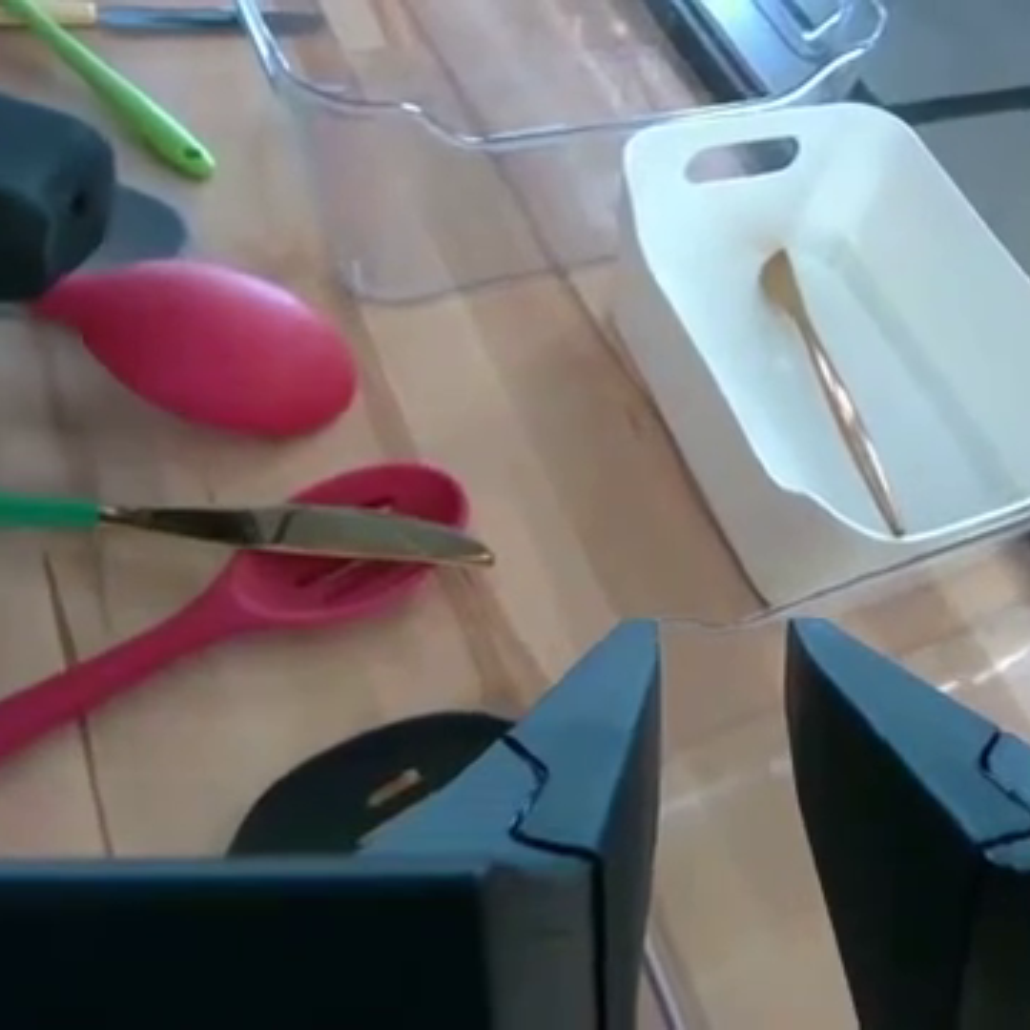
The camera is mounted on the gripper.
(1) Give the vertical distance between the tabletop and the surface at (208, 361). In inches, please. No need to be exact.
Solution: Roughly 1 in.
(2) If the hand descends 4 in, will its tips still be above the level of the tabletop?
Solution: Yep.
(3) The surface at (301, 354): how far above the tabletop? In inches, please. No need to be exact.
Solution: Roughly 1 in.
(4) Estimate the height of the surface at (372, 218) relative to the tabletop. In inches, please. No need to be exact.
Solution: Roughly 0 in.
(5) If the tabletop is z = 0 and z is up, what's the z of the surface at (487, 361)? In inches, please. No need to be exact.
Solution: Roughly 0 in.
